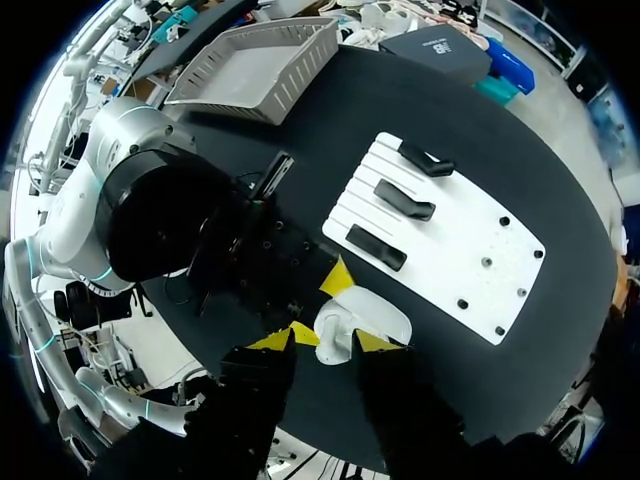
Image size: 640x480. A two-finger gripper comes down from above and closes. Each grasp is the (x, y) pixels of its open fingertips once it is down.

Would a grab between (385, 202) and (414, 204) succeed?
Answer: No

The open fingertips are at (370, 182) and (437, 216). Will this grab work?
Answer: Yes

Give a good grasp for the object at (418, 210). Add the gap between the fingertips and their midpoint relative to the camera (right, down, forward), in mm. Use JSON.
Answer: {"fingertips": [[393, 219], [410, 188]], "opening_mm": 43, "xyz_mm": [90, -55, 229]}

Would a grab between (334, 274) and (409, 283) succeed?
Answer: No

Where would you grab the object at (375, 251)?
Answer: [[366, 262], [385, 231]]

